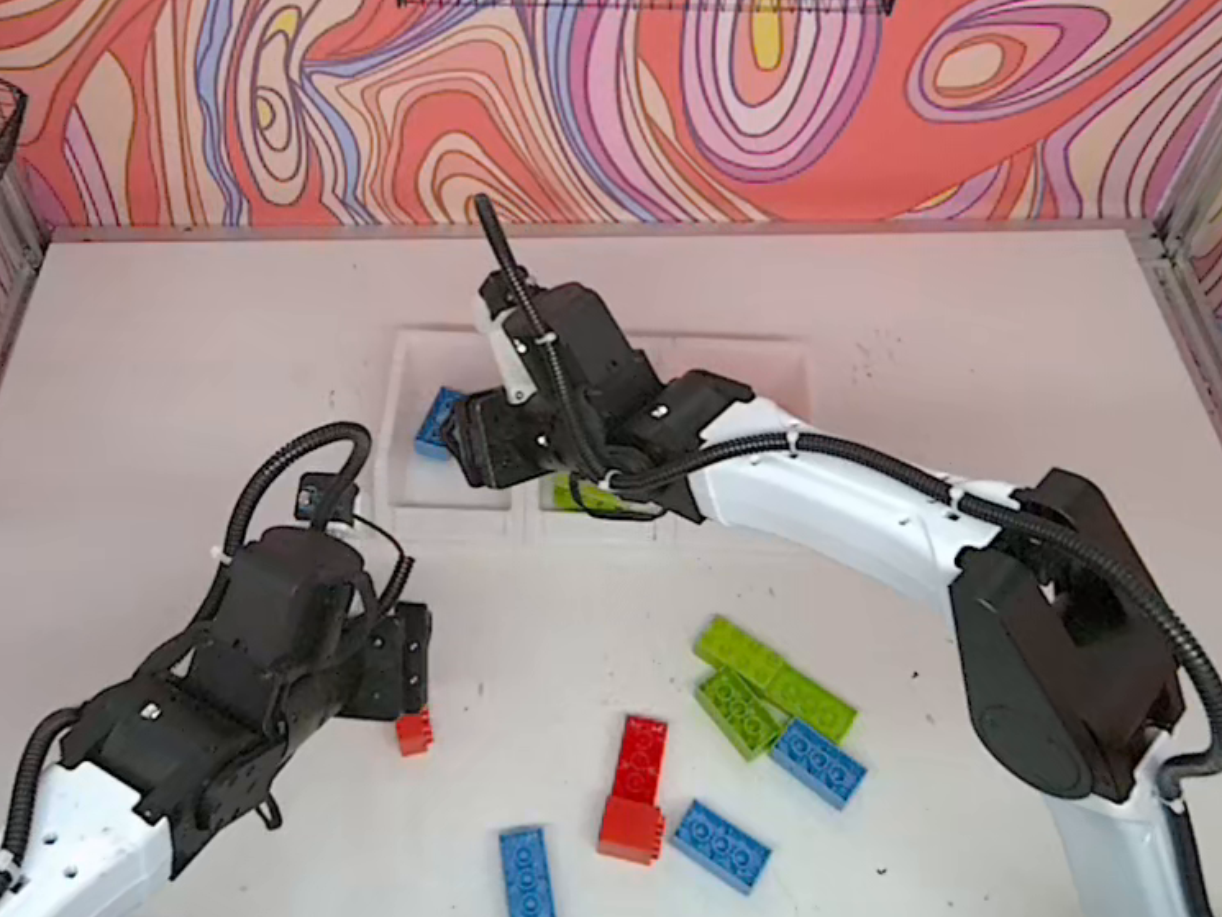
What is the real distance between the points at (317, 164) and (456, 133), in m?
0.146
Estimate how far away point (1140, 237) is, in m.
1.273
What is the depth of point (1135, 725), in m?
0.581
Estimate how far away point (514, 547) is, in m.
0.969
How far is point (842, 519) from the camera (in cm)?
60.3
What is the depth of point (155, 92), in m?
1.148
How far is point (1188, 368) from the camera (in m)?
1.148
